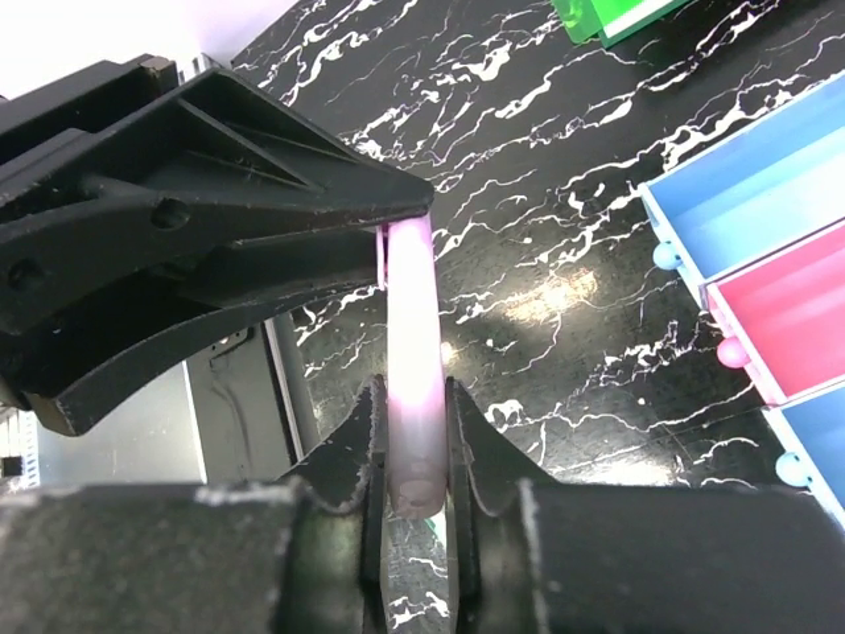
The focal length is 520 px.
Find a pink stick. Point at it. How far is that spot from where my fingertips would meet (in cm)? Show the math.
Where the fingertips would meet: at (421, 390), depth ≈ 14.9 cm
Pink stick: at (415, 366), depth ≈ 12.4 cm
Forward = object depth - fingertip depth = 12.4 - 14.9 = -2.5 cm
Right of the fingertips ≈ -0.1 cm
Down from the fingertips ≈ -0.9 cm
Distance = sqrt(forward^2 + right^2 + down^2) = sqrt((-2.5)^2 + (-0.1)^2 + (-0.9)^2) = 2.7 cm
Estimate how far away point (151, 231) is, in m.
0.125
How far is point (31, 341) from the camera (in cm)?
13.1
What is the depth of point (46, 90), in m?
0.134
